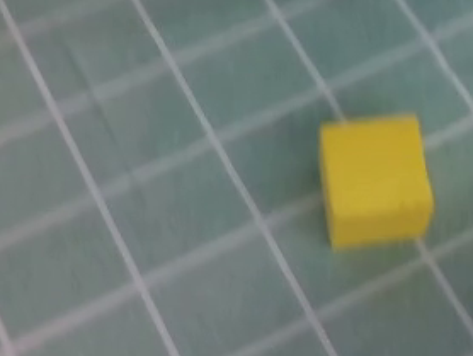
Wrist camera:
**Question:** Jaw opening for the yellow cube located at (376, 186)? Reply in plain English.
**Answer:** 3.7 centimetres

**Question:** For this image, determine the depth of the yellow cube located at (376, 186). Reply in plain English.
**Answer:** Estimated at 37.0 centimetres.

